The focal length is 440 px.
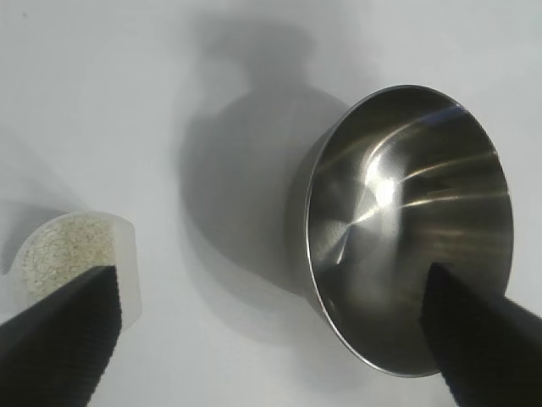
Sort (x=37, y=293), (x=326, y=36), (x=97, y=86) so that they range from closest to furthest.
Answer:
(x=37, y=293), (x=97, y=86), (x=326, y=36)

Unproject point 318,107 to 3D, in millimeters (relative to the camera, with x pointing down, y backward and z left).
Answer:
(-79, -410, -40)

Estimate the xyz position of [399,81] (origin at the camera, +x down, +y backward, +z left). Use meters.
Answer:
(-0.115, -0.457, -0.128)

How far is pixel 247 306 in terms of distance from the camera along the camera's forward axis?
36.5 centimetres

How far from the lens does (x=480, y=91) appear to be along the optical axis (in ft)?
1.689

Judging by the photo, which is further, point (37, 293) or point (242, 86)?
point (242, 86)

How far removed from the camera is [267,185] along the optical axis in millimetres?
379

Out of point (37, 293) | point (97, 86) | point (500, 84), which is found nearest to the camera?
point (37, 293)

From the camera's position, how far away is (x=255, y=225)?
14.67 inches

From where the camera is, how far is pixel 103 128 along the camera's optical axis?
1.049 ft

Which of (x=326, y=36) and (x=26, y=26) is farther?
(x=326, y=36)

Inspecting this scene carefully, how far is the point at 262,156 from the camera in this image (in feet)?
1.245

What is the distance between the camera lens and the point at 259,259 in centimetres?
37.2

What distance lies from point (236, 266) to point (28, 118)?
0.186 metres

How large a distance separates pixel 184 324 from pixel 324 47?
0.279m

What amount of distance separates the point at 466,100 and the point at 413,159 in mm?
173

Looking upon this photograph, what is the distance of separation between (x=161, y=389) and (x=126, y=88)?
0.742ft

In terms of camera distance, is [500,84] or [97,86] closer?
[97,86]

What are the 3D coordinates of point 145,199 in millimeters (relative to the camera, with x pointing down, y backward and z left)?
(6, -331, 99)

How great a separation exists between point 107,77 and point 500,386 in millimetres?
314

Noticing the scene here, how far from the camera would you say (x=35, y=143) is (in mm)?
299

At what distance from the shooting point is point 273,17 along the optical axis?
394 mm

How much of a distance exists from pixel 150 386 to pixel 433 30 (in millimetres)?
448
